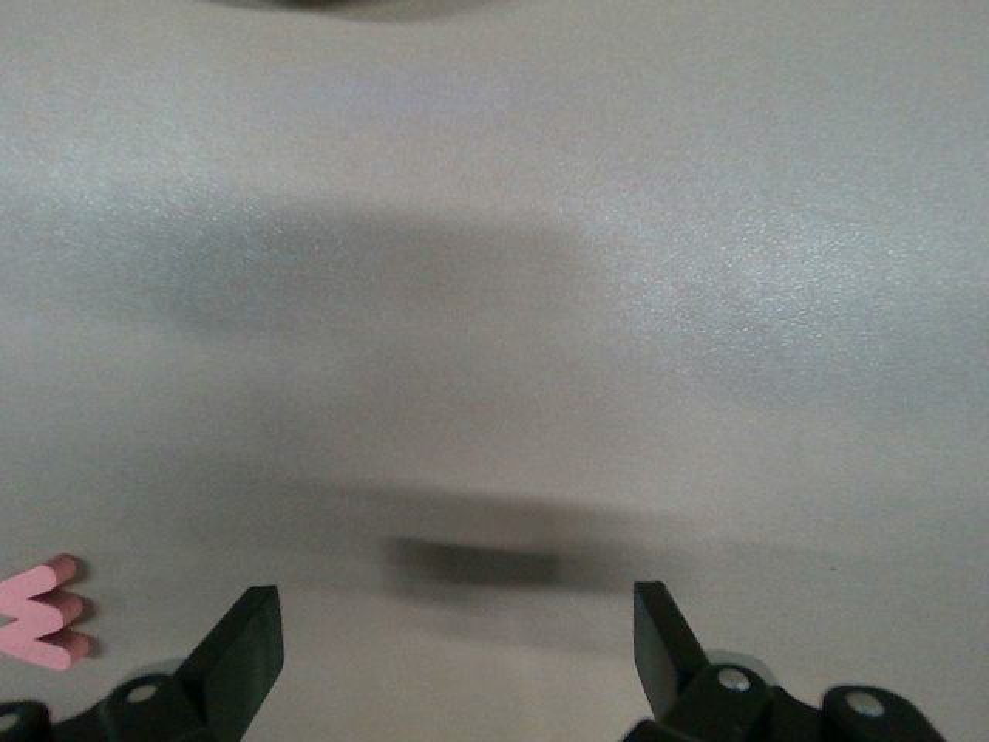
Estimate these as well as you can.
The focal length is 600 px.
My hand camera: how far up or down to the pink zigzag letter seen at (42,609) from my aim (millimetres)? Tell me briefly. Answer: Shift 18 millimetres down to line up.
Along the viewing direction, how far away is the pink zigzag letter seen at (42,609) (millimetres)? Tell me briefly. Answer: Approximately 187 millimetres.
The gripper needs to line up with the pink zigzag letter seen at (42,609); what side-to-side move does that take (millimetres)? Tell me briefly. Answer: Close to 133 millimetres left.
